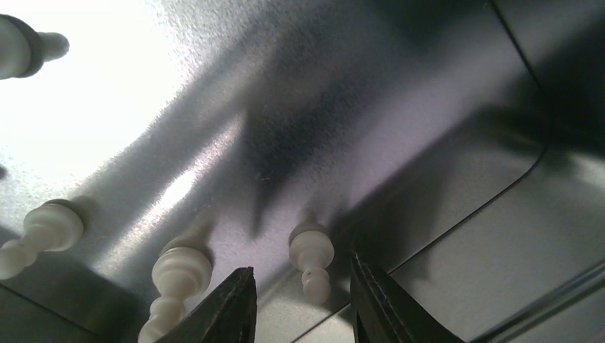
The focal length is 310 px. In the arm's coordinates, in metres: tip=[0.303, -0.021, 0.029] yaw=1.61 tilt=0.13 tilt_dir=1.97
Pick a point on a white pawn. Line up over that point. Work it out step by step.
White pawn: pixel (53, 226)
Where the gripper would land: (309, 283)
Error right in the picture ≈ -0.078 m
Error up in the picture ≈ 0.019 m
Picture right, in the arm's axes = (cos(yaw), sin(yaw)) = (cos(1.61), sin(1.61)) = (-0.039, 0.999)
Picture up, in the arm's axes = (-sin(yaw), cos(yaw)) = (-0.999, -0.039)
Move = error right × picture right + error up × picture up = -0.078 × (-0.039, 0.999) + 0.019 × (-0.999, -0.039) = (-0.016, -0.079) m
Target = tip + move = (0.303, -0.021) + (-0.016, -0.079) = (0.287, -0.100) m
Length of the move = √((-0.016)² + (-0.079)²) = 0.081 m
Lined up to begin with (within 0.02 m)? 0.081 ≥ 0.02, so no
